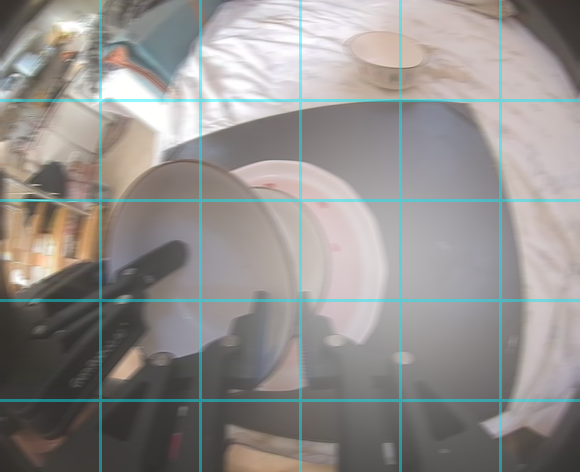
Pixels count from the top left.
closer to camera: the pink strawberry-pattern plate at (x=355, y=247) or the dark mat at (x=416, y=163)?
The pink strawberry-pattern plate, I think.
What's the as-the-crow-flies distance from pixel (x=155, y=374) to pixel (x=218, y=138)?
Around 31.6 centimetres, point to point.
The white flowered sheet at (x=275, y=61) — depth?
Roughly 31.0 centimetres.
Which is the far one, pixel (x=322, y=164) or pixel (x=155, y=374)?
Pixel (x=322, y=164) lies farther out.
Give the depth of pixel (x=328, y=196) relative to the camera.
18.2 centimetres or so.
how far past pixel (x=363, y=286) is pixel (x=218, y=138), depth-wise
Looks like 14.1 centimetres.
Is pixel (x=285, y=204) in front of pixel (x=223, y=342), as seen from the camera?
No.
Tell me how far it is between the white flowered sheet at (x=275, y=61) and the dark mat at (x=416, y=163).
They're about 31.1 centimetres apart.
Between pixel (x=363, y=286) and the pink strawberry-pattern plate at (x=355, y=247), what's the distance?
I get 3.1 centimetres.
